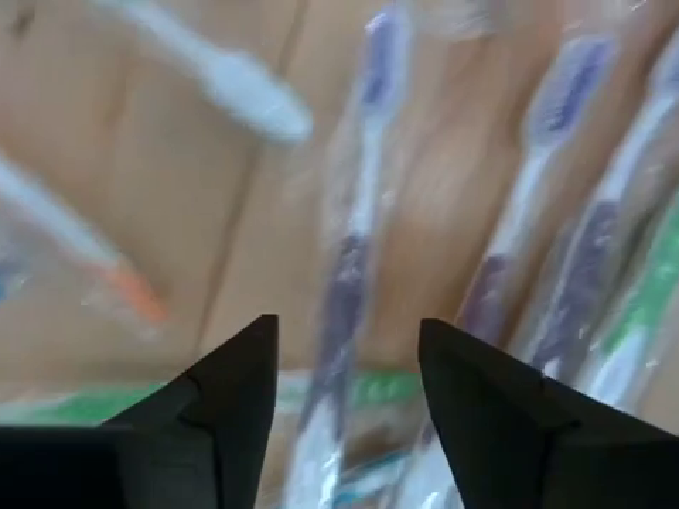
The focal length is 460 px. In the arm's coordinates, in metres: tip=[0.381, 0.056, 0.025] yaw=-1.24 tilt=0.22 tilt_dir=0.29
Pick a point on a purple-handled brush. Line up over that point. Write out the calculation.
Purple-handled brush: pixel (347, 306)
Where the gripper would land: (339, 299)
Gap right in the image ~ 0.002 m
Gap up in the image ~ -0.003 m
Image right, in the arm's axes = (cos(yaw), sin(yaw)) = (cos(-1.24), sin(-1.24)) = (0.325, -0.946)
Image up, in the arm's axes = (-sin(yaw), cos(yaw)) = (0.946, 0.325)
Move = gap right * image right + gap up * image up = 0.002 * (0.325, -0.946) + (-0.003) * (0.946, 0.325) = (-0.002, -0.003) m
Goal = tip + move = (0.381, 0.056) + (-0.002, -0.003) = (0.379, 0.053) m
Length of the move = sqrt((-0.002)**2 + (-0.003)**2) = 0.004 m
Already lined up (within 0.02 m)? 0.004 < 0.02, so yes
